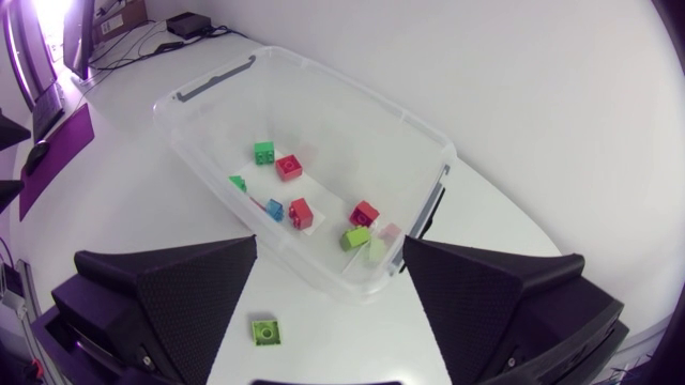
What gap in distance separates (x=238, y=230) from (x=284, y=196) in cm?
8.8

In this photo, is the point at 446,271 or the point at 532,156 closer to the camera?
the point at 446,271

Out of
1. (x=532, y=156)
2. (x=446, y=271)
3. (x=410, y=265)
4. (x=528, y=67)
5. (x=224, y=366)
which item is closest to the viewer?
(x=446, y=271)

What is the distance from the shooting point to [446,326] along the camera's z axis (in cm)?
6.4

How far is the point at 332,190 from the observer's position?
381mm

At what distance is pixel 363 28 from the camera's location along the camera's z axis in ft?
1.483

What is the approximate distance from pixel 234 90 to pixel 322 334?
333 millimetres

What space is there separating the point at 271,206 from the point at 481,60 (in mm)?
431

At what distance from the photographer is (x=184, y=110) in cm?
23.8

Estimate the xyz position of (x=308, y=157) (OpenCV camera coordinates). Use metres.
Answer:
(-0.037, -0.034, 0.371)

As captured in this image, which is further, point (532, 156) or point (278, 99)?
point (532, 156)

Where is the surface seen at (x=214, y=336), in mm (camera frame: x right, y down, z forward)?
(-40, 53, 62)

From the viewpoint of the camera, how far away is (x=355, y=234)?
30.9 centimetres

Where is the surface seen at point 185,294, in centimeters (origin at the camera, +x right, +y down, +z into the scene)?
(-3.9, 3.1, 5.1)

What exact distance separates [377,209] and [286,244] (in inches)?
8.54

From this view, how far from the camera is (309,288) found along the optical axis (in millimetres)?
293

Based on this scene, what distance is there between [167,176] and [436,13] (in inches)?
21.98

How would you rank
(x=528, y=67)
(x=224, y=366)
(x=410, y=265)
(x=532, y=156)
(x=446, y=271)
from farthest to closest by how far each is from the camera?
1. (x=532, y=156)
2. (x=528, y=67)
3. (x=224, y=366)
4. (x=410, y=265)
5. (x=446, y=271)

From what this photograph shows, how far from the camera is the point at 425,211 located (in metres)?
0.194

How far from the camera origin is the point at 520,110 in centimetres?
34.1

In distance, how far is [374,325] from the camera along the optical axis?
0.273 metres

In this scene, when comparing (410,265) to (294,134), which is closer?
(410,265)

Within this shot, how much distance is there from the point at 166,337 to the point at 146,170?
1.413 feet
